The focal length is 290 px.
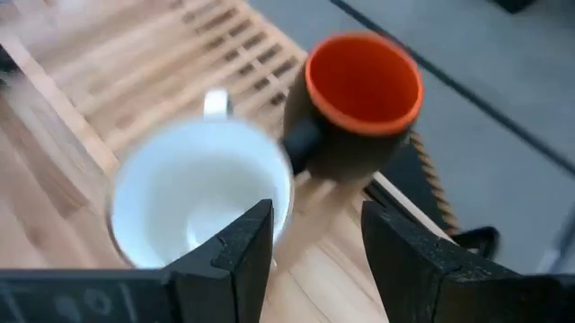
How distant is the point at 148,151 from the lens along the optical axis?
0.495 feet

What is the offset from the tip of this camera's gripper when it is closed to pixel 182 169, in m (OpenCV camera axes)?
(-0.070, -0.015, 0.048)

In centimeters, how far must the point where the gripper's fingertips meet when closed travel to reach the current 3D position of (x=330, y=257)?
33.6

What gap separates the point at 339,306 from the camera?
1.292 feet

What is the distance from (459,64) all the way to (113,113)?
174.1 cm

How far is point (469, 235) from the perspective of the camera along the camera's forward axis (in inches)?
18.39

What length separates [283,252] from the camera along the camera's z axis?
0.254 meters

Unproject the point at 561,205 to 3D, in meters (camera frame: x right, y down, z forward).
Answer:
(1.226, 0.198, 1.317)

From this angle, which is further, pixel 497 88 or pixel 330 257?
pixel 497 88

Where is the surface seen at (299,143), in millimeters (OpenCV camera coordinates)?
(5, -14, 204)

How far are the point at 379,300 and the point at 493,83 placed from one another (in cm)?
160.1

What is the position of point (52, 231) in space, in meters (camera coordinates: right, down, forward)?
(-0.338, 0.096, 0.405)

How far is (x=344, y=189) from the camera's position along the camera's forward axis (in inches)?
11.42

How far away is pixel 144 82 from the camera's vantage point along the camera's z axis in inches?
12.22

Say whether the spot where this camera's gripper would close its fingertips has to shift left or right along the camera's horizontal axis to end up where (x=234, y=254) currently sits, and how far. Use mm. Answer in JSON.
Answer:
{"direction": "left", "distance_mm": 24}

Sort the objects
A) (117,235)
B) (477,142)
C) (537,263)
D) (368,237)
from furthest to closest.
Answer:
1. (477,142)
2. (537,263)
3. (117,235)
4. (368,237)

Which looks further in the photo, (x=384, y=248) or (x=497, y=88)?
(x=497, y=88)

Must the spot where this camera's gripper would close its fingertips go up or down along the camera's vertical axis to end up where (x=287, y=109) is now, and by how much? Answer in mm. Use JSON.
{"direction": "up", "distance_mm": 61}

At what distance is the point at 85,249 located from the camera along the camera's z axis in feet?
1.304

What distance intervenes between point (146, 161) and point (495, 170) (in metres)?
1.576

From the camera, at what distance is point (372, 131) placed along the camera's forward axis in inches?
7.45

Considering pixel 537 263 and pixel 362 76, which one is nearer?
pixel 362 76

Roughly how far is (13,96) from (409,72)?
0.628 m

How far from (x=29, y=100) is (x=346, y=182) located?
1.842 feet

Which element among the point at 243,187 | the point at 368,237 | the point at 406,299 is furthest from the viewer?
the point at 243,187

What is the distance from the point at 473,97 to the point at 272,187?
1712 millimetres

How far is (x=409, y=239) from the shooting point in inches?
2.85
